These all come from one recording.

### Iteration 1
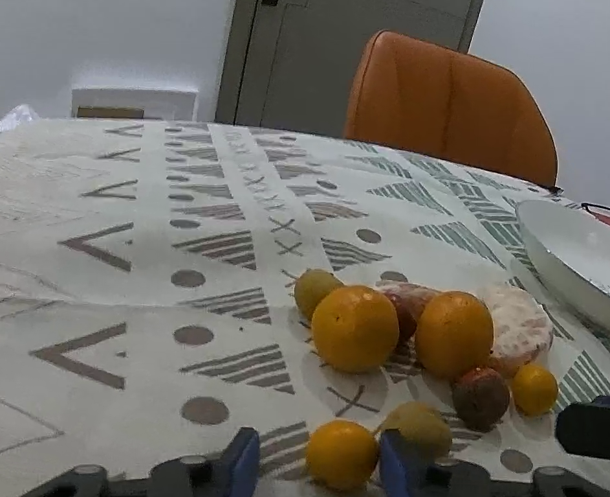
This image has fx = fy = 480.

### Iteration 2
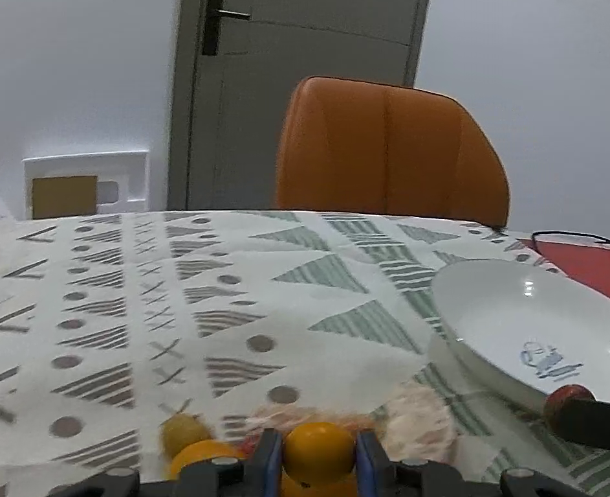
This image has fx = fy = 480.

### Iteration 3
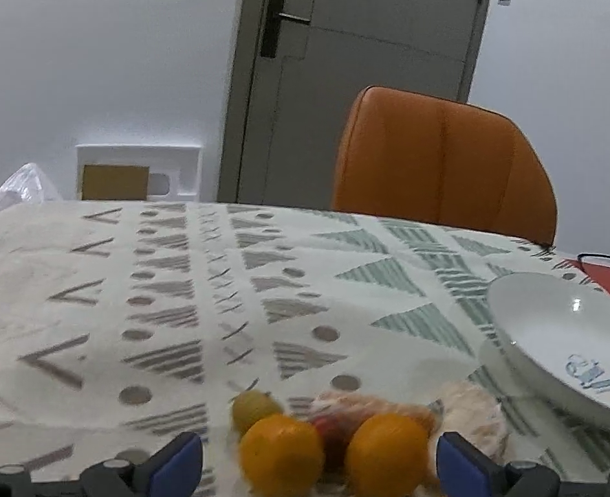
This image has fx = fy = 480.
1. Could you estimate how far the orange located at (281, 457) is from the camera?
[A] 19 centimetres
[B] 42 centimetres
A
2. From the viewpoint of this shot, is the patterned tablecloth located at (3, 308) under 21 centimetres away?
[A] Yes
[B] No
B
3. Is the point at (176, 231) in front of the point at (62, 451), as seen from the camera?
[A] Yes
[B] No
B
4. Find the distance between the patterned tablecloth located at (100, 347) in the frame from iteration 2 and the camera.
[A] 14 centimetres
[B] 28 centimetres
B
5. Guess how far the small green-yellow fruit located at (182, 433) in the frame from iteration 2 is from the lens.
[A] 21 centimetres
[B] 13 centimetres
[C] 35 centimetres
A
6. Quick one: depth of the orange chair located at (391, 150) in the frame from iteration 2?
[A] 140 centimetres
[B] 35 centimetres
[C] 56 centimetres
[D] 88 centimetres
D
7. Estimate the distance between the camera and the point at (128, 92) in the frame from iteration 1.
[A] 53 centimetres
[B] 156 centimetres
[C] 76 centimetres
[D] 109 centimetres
B
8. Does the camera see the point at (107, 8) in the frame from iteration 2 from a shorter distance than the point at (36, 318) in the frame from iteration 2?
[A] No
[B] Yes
A
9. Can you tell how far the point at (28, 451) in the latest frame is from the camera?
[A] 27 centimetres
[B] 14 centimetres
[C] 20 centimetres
C
